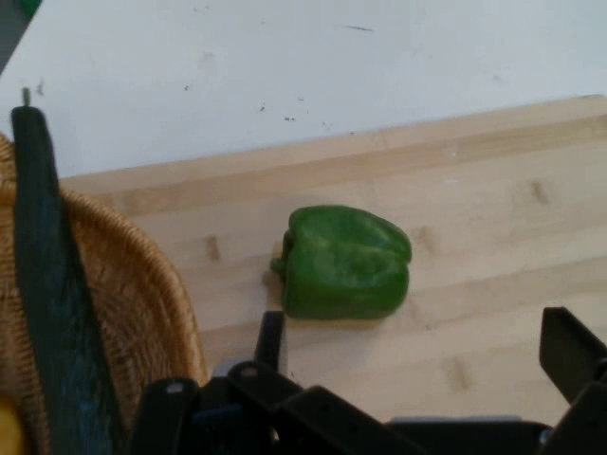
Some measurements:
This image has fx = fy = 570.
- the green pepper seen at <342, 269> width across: 9.0 cm
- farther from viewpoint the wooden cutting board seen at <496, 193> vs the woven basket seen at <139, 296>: The wooden cutting board
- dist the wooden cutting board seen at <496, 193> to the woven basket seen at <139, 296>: 26.9 cm
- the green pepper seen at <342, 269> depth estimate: 33.6 cm
